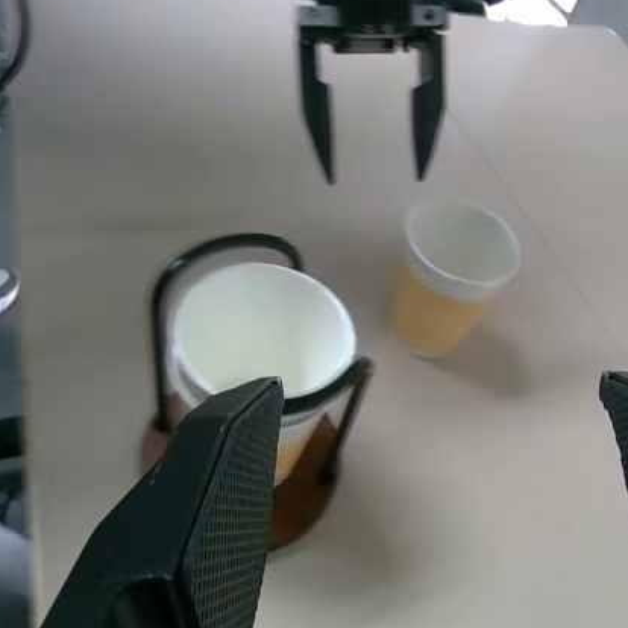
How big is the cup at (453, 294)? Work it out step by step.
True span ~ 9.8 cm
Edges: (443, 353), (469, 205)
Span in pixels = sqrt((469 - 443)**2 + (353 - 205)**2) = 150 px
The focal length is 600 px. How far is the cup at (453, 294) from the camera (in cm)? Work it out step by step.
Distance = focal length * true span / span in pixels = 600 * 9.8 / 150 = 39.2 cm
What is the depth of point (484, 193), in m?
0.535
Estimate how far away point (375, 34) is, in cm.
29.9
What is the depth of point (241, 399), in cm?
8.9
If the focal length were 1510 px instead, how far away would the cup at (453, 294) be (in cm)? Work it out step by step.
Distance = focal length * true span / span in pixels = 1510 * 9.8 / 150 = 98.7 cm
